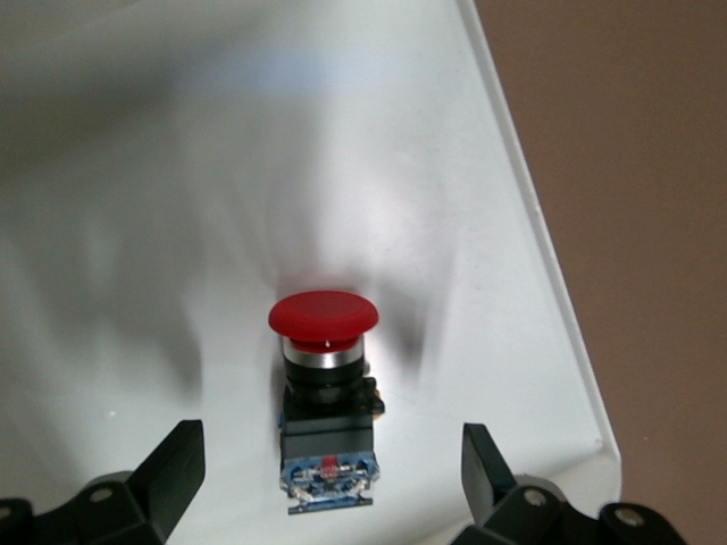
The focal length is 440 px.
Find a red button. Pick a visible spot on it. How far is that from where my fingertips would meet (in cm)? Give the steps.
Where the fingertips would meet: at (337, 434), depth ≈ 16.4 cm
Red button: at (322, 320), depth ≈ 16.7 cm
Forward = object depth - fingertip depth = 16.7 - 16.4 = 0.3 cm
Right of the fingertips ≈ -0.6 cm
Down from the fingertips ≈ -4.2 cm
Distance = √(forward² + right² + down²) = √(0.3² + (-0.6)² + (-4.2)²) = 4.3 cm
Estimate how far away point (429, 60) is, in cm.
17.7
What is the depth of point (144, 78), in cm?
16.3
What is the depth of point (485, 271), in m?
0.20
